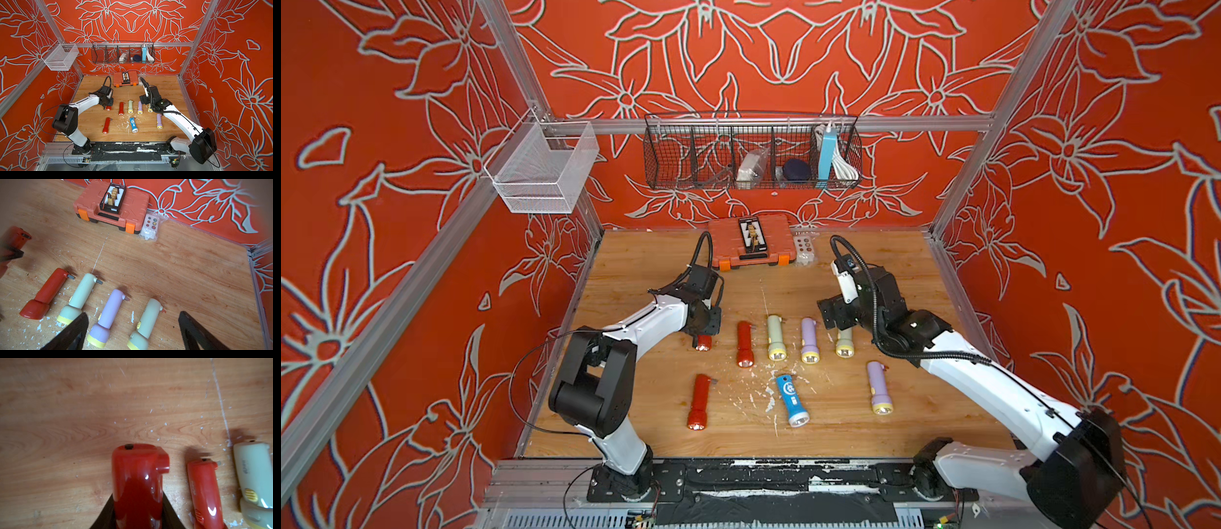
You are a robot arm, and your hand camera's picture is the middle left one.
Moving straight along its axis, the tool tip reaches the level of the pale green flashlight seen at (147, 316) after 9.9 cm.
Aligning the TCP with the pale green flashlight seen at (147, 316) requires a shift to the right.
